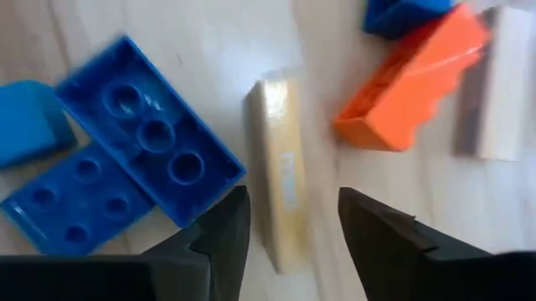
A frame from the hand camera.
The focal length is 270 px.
In a frame centered on the orange brick at pixel (411, 75) with image x pointing right, is the x coordinate of the tan bar at pixel (280, 175) positive or negative? negative
Shove the tan bar at pixel (280, 175) toward the orange brick at pixel (411, 75): does it go left or right in this picture? right
If you crop this photo a little at a time from the top edge, which of the tan bar at pixel (280, 175) or the orange brick at pixel (411, 75) gets cut off first? the orange brick
